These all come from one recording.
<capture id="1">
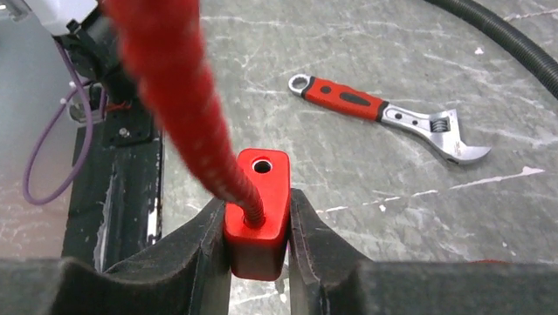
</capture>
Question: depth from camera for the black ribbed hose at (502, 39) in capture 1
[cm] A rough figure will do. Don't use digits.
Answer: Forty-eight centimetres.

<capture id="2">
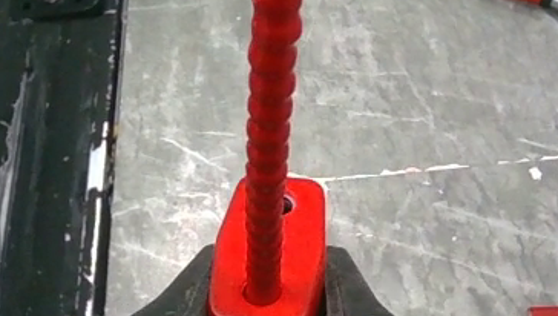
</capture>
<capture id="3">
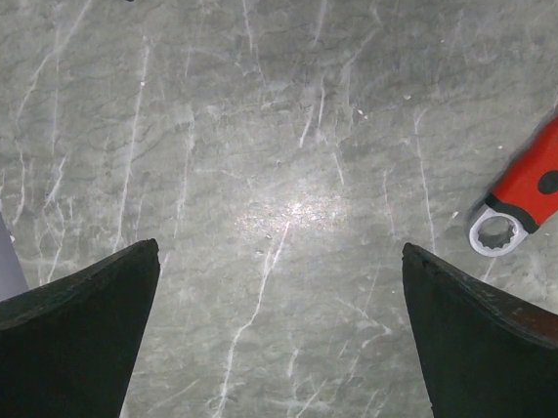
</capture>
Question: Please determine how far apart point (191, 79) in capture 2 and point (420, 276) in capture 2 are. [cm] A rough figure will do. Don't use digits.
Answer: Twenty centimetres.

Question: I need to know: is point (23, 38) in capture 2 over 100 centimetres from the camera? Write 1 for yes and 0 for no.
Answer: 0

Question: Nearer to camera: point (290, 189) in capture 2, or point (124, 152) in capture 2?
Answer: Point (290, 189) in capture 2.

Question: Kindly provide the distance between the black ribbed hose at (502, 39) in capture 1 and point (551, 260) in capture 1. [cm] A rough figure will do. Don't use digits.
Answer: Twenty-eight centimetres.

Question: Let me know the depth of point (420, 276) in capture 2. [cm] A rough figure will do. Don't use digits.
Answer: Thirty-six centimetres.

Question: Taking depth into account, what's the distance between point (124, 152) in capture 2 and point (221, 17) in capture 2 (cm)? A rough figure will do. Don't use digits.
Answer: Eleven centimetres.

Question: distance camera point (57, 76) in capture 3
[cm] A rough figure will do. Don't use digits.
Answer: Twenty-six centimetres.

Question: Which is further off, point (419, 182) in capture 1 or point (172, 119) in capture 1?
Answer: Point (419, 182) in capture 1.

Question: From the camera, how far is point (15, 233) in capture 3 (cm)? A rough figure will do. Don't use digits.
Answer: Thirty centimetres.

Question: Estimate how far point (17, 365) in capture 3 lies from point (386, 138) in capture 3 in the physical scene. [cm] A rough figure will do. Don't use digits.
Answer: Twenty-one centimetres.

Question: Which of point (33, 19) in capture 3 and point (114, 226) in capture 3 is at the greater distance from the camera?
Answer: Point (114, 226) in capture 3.

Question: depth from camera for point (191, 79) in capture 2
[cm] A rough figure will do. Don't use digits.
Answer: Forty-five centimetres.

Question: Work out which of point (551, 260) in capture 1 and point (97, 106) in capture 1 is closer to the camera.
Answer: Point (551, 260) in capture 1.

